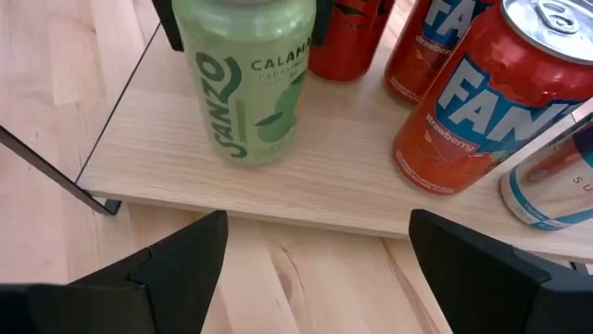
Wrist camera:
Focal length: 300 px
left or right the red cans seen at <477, 103>: right
left or right the green can seen at <246, 78>: left
TCP vertical move in camera frame for the green can seen at <246, 78>: up
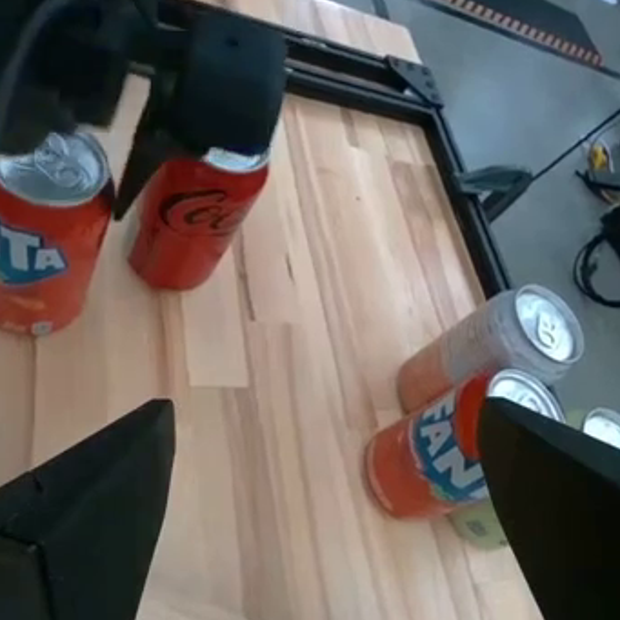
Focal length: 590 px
left or right the red cola can seen at <195, 217>: left
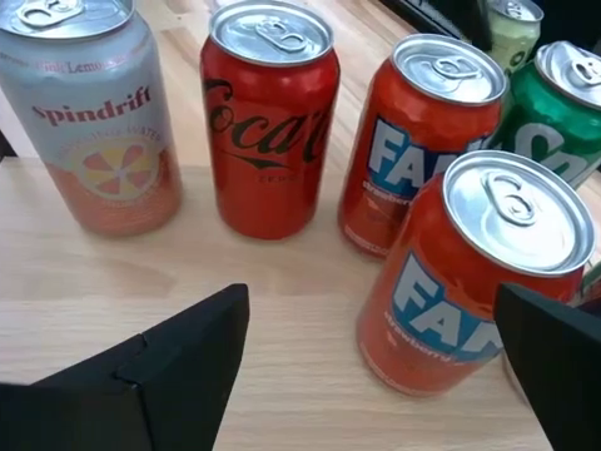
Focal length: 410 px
left or right the Coca-Cola seen at <269, 119>: left
